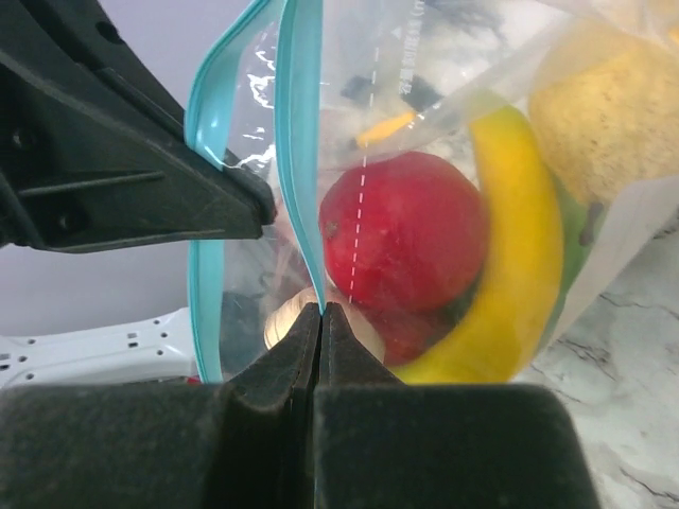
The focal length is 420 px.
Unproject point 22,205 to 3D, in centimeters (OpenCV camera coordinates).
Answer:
(-10.5, -1.7, 13.5)

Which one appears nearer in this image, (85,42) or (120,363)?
(85,42)

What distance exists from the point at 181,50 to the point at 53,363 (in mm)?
432

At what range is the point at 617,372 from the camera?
0.807 feet

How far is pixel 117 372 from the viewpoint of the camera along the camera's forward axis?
0.405m

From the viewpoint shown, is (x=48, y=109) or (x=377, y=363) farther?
(x=48, y=109)

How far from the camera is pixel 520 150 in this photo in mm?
182

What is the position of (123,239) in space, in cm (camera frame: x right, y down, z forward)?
(-7.6, -0.6, 14.4)

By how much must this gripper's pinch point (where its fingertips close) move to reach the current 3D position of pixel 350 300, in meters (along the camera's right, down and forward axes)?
(0.010, -0.001, 0.025)

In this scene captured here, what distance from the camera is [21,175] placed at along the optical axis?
13.4 cm

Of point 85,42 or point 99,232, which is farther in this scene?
point 99,232

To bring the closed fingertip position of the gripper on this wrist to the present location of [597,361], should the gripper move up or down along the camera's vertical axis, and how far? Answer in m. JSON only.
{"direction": "down", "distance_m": 0.045}

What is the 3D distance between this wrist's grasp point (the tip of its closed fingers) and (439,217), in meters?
0.062

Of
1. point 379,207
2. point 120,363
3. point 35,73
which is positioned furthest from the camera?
point 120,363

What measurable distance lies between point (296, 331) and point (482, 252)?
98mm

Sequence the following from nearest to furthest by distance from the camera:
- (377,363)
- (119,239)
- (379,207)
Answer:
(377,363), (119,239), (379,207)

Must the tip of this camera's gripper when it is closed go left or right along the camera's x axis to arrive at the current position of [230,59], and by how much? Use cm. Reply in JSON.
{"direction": "left", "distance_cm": 2.7}

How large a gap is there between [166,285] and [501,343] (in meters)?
0.662

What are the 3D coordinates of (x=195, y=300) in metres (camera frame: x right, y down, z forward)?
(-0.058, 0.017, 0.165)

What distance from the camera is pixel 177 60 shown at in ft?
1.888

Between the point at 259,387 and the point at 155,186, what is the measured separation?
8.8 centimetres

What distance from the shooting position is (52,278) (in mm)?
619

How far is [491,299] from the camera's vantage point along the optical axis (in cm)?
17.3

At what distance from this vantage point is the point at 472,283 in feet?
0.575

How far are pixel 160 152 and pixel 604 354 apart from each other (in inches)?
10.47

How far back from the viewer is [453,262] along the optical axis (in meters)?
0.172

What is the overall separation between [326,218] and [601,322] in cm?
19.3
